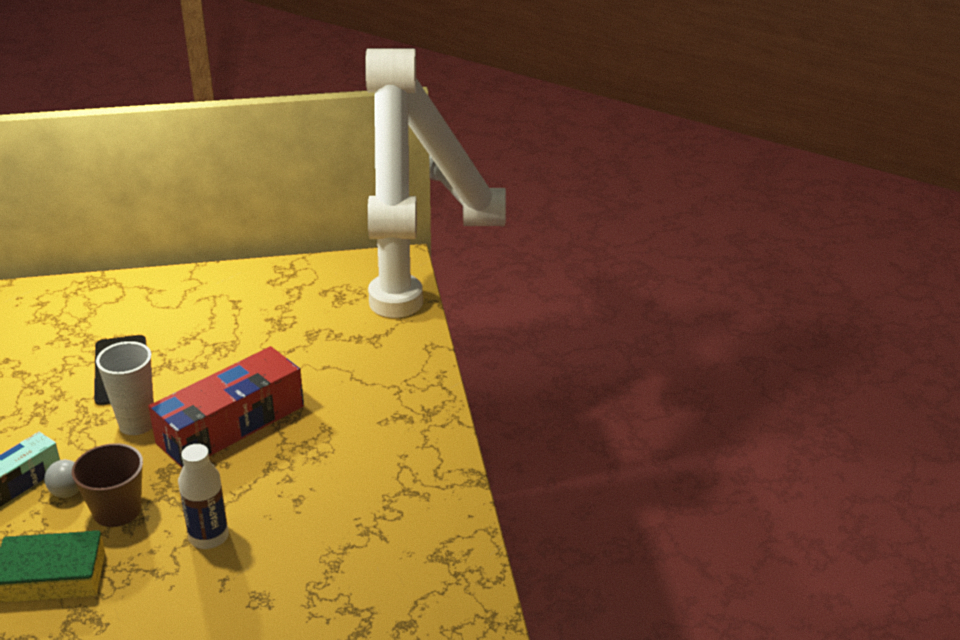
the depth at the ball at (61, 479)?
approximately 1.56 meters
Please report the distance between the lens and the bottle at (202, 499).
approximately 1.47 meters
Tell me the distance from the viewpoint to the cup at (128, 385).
approximately 1.63 meters
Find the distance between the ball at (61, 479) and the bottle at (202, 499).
approximately 0.22 meters
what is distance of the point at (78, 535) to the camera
approximately 1.49 meters
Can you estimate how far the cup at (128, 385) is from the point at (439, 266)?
approximately 1.64 meters
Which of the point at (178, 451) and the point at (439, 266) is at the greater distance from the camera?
the point at (439, 266)
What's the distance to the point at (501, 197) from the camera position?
approximately 2.06 meters
